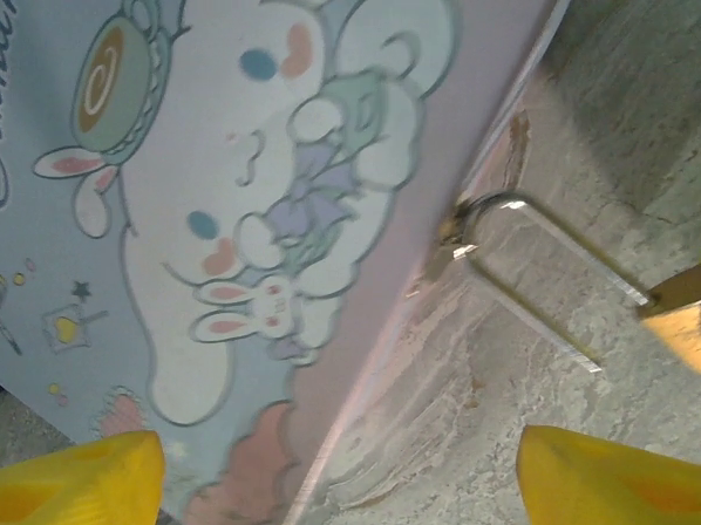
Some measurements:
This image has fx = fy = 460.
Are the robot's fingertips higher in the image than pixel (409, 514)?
Yes.
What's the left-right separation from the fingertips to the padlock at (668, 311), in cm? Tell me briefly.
It comes to 7.5 cm right.
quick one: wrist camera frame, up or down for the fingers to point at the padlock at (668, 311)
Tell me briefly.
Up, in its own frame.
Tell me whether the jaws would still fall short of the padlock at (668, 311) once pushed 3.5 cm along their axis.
no
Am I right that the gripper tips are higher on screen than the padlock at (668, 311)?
No.
